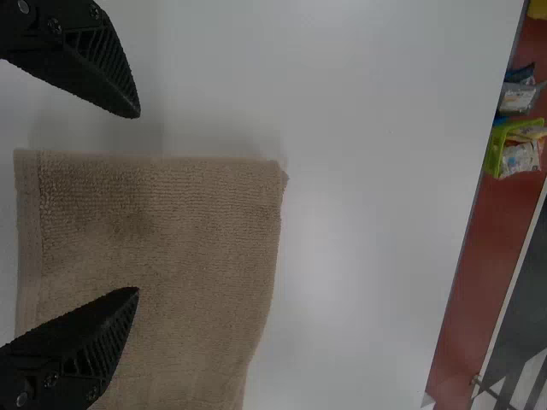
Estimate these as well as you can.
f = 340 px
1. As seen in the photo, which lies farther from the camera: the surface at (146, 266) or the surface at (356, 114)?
the surface at (356, 114)
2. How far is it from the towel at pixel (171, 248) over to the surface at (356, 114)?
about 19 cm
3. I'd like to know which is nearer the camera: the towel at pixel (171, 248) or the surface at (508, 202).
the towel at pixel (171, 248)
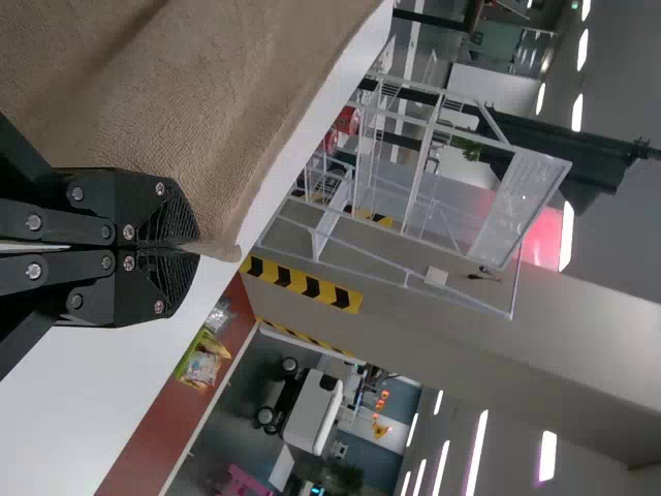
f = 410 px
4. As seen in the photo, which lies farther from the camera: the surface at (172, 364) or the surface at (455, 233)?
the surface at (455, 233)
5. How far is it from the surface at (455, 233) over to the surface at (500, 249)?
about 67 cm
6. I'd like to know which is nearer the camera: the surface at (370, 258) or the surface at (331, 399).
the surface at (370, 258)
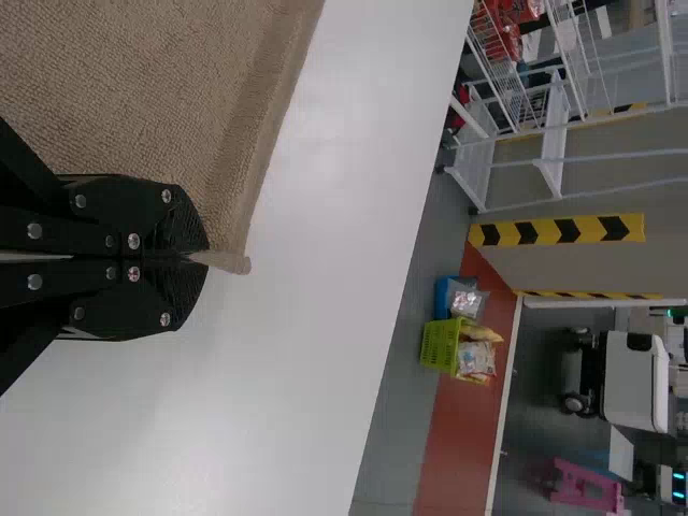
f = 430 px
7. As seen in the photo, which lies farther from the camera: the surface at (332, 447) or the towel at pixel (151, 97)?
the surface at (332, 447)
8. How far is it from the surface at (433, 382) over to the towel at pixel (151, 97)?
about 197 cm
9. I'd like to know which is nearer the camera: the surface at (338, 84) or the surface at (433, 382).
the surface at (338, 84)
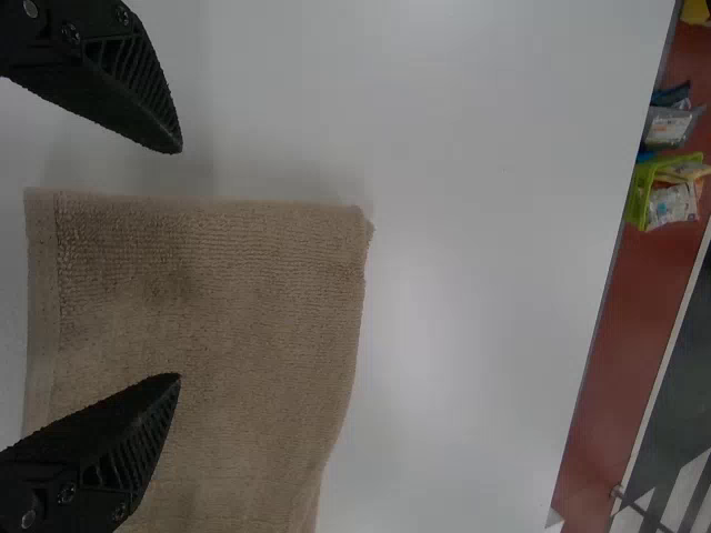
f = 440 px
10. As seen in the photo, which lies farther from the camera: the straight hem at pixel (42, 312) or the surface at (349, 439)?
the surface at (349, 439)
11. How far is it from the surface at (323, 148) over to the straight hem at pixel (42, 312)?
about 16 cm
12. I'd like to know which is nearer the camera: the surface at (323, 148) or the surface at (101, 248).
the surface at (101, 248)
